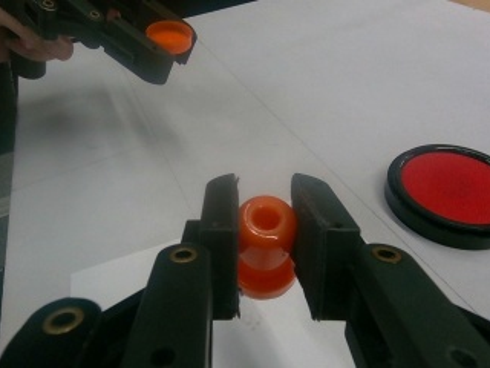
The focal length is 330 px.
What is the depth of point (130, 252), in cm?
18.5
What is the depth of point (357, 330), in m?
0.066
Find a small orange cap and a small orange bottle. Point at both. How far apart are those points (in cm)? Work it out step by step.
Small orange cap: pixel (169, 34), depth ≈ 19.7 cm
Small orange bottle: pixel (265, 216), depth ≈ 8.5 cm
Offset across the image ≈ 10.8 cm
Depth offset = 19.7 - 8.5 = 11.2 cm
Straight-line distance = √(offset across the image² + depth offset²) = √(10.8² + 11.2²) = 15.6 cm
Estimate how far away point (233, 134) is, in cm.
25.3
